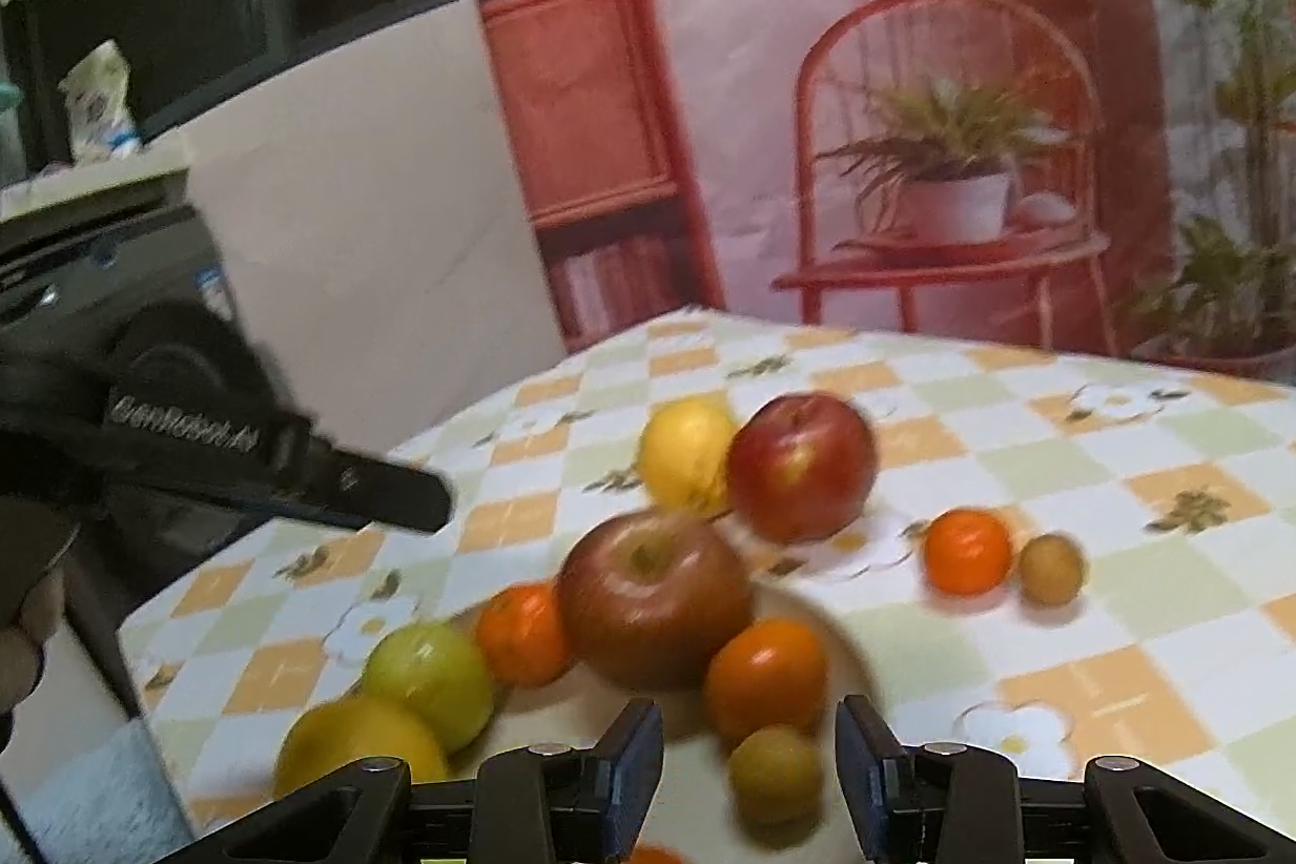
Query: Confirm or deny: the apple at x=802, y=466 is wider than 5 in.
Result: no
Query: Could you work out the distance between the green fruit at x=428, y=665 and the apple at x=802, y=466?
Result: ~6.4 in
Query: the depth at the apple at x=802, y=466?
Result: ~12.4 in
